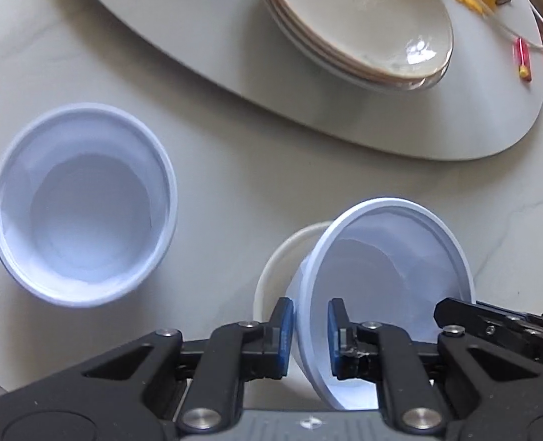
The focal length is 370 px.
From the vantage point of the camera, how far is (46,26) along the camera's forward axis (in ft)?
0.78

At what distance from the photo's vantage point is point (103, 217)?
0.780ft

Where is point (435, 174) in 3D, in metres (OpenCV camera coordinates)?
(0.160, -0.046, 0.348)

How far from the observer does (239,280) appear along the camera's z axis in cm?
26.4

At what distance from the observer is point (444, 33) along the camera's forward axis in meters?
0.29

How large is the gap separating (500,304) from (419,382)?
0.36 m

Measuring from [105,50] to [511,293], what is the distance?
1.544ft

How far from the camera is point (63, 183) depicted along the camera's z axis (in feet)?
0.76

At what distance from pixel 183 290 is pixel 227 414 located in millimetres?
192

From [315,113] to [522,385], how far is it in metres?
0.26

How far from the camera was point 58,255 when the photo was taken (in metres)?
0.22

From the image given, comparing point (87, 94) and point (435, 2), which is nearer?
point (87, 94)

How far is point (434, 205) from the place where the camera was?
0.34 m

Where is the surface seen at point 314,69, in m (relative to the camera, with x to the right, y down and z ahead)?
(0.033, -0.124, 0.294)

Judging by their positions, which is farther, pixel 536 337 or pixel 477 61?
pixel 477 61

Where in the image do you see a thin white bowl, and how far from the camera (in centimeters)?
[388, 266], 20.3 centimeters

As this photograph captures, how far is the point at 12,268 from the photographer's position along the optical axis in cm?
16.9

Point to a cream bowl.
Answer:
(281,256)

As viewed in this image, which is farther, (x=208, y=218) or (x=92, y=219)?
(x=208, y=218)
